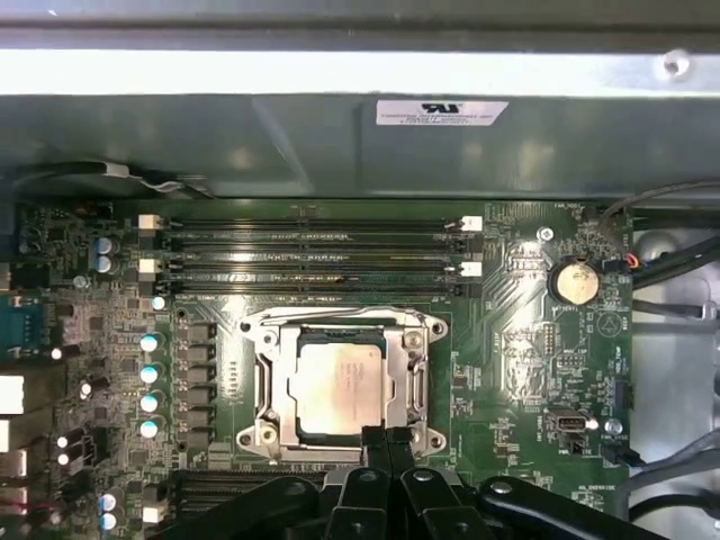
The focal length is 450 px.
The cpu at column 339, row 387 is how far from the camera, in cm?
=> 21.1 centimetres
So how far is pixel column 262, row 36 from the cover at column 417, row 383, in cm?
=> 17.4 centimetres
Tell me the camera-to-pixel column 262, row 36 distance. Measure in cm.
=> 6.9 centimetres
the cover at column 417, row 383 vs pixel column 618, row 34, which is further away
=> The cover at column 417, row 383
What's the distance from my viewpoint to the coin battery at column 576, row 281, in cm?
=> 21.2 centimetres
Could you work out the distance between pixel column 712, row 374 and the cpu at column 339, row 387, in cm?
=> 19.6 centimetres
